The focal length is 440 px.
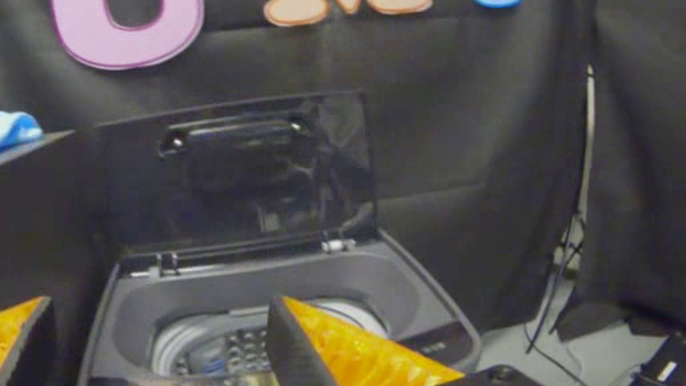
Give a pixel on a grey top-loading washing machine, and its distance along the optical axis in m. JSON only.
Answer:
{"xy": [120, 382], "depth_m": 0.309}

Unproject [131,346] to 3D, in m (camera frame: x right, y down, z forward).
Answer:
(-0.197, 0.189, 0.387)

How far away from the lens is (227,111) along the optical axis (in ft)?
1.63

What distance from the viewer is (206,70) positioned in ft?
2.19

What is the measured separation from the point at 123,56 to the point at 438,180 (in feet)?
2.10

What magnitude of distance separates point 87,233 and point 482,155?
0.74m

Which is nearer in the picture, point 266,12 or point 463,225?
point 266,12

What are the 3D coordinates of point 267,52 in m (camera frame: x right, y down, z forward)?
(-0.116, -0.265, 0.684)

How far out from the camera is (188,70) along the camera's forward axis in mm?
660

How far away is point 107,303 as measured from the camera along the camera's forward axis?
41.4cm

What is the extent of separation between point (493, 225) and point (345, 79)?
50.0cm

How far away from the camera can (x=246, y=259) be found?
54.3cm

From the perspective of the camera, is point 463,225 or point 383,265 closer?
point 383,265

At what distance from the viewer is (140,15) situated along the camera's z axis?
23.69 inches

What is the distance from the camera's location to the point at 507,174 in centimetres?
91.3

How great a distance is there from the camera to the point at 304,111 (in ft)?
1.73

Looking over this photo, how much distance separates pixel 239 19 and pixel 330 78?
0.19 meters

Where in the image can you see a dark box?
(654, 375)

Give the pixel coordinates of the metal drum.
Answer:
(220,349)
